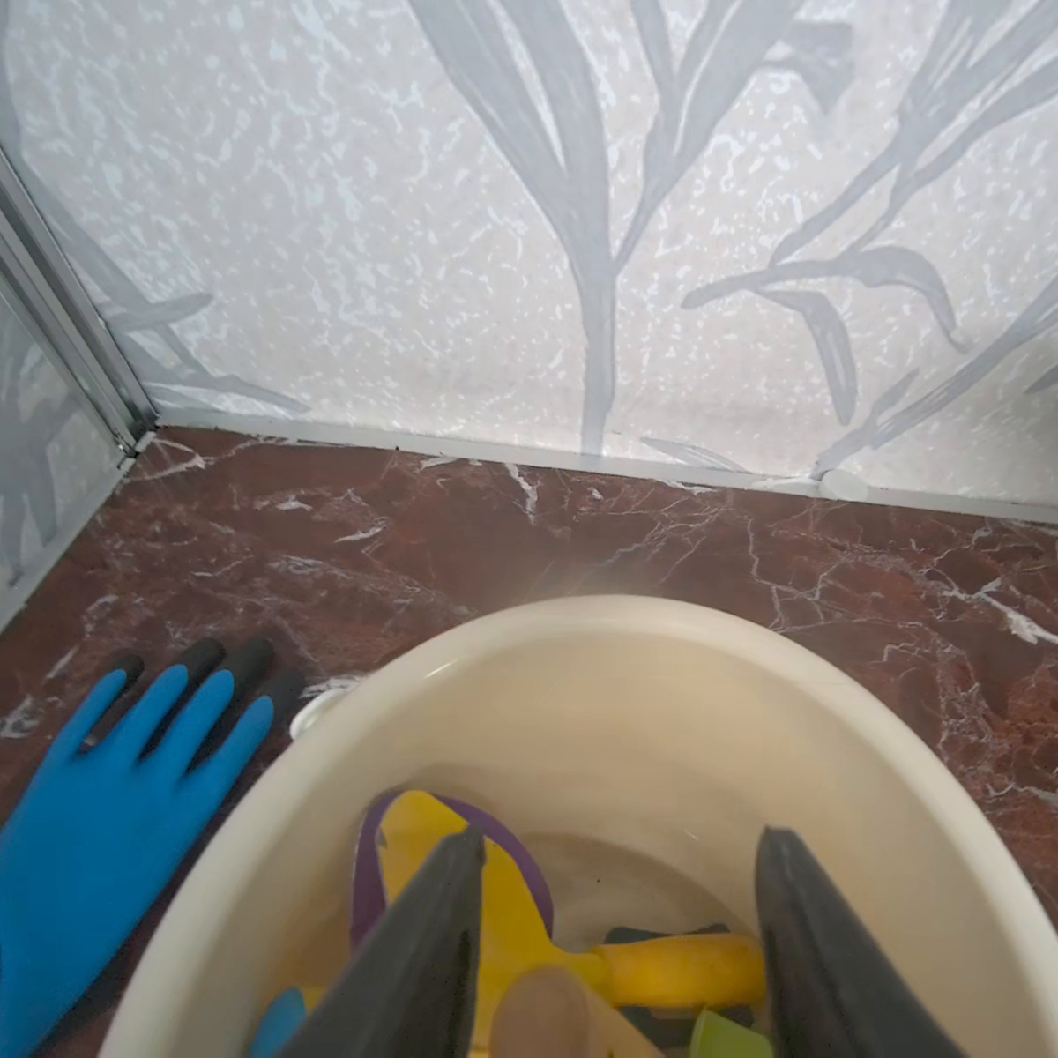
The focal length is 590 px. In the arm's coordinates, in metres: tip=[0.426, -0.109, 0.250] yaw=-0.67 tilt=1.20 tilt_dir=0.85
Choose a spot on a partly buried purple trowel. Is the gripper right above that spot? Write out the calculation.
Partly buried purple trowel: pixel (365, 875)
Spot straight below the gripper: (560, 1013)
Offset right in the image ≈ -0.063 m
Offset up in the image ≈ 0.019 m
Image right, in the arm's axes = (cos(yaw), sin(yaw)) = (cos(-0.67), sin(-0.67)) = (0.784, -0.621)
Image up, in the arm's axes = (-sin(yaw), cos(yaw)) = (0.621, 0.784)
Move = offset right * image right + offset up * image up = -0.063 * (0.784, -0.621) + 0.019 * (0.621, 0.784) = (-0.038, 0.054) m
Target = tip + move = (0.426, -0.109) + (-0.038, 0.054) = (0.388, -0.055) m
Distance to move = sqrt((-0.038)^2 + 0.054^2) = 0.066 m
Lined up (within 0.02 m)? 0.066 >= 0.02, so no
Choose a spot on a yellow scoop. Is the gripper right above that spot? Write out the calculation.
Yellow scoop: pixel (670, 972)
Spot straight below the gripper: (560, 1013)
Offset right in the image ≈ 0.037 m
Offset up in the image ≈ 0.005 m
Image right, in the arm's axes = (cos(yaw), sin(yaw)) = (cos(-0.67), sin(-0.67)) = (0.784, -0.621)
Image up, in the arm's axes = (-sin(yaw), cos(yaw)) = (0.621, 0.784)
Move = offset right * image right + offset up * image up = 0.037 * (0.784, -0.621) + 0.005 * (0.621, 0.784) = (0.032, -0.019) m
Target = tip + move = (0.426, -0.109) + (0.032, -0.019) = (0.458, -0.128) m
Distance to move = sqrt(0.032^2 + (-0.019)^2) = 0.037 m
Lined up (within 0.02 m)? 0.037 >= 0.02, so no
